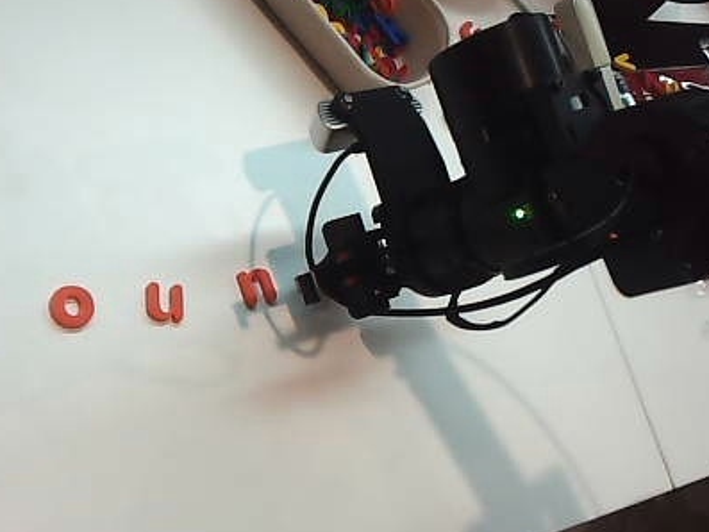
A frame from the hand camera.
For the surface at x=677, y=156 and the surface at x=116, y=36, which is farther from the camera?
a) the surface at x=116, y=36
b) the surface at x=677, y=156
a
For the surface at x=636, y=47 and the surface at x=183, y=170, which is farther from the camera?
a) the surface at x=636, y=47
b) the surface at x=183, y=170
a
For the surface at x=27, y=15 and the surface at x=522, y=138, which is farther from the camera?
a) the surface at x=522, y=138
b) the surface at x=27, y=15
b
What distance separates the surface at x=27, y=15 from the surface at x=183, y=170?
a) 0.14 m
b) 0.08 m
a
